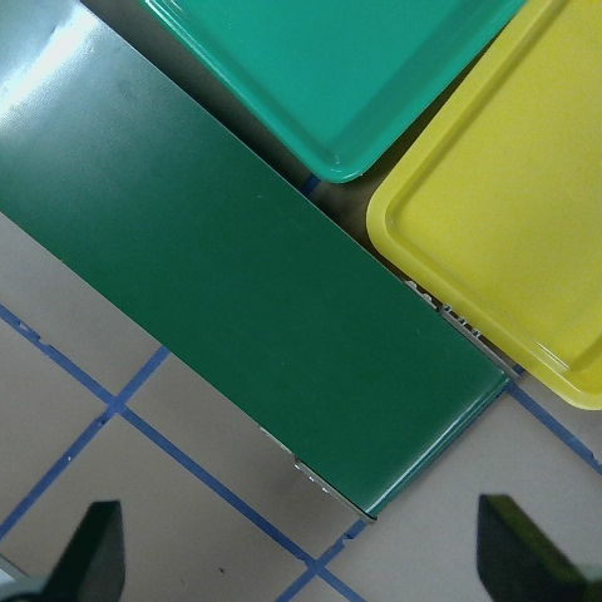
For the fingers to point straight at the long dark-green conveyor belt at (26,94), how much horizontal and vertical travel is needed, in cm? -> 17.0 cm to the left / 17.3 cm up
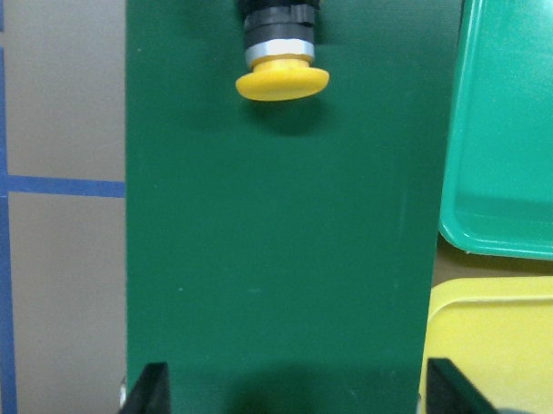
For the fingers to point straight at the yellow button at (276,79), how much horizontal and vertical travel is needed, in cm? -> 0.7 cm to the left / 11.0 cm up
